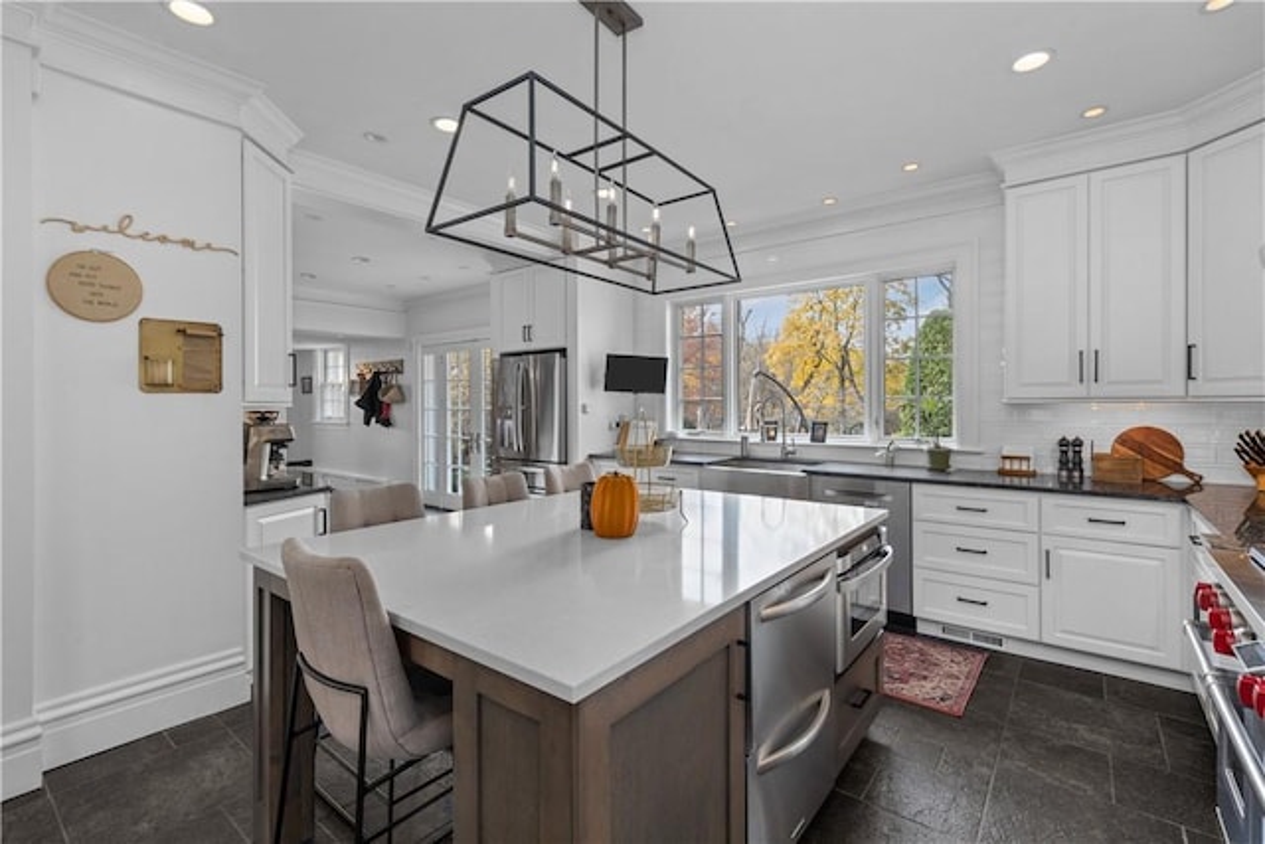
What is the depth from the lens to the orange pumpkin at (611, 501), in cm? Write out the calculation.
Opposite edges: (614, 471), (614, 539)
True size across the line of sight ≈ 22.2 cm
Size in the image = 539 - 471 = 68 px
Focal length ≈ 580 px
Distance = focal length * true size / size in the image = 580 * 22.2 / 68 = 189.4 cm
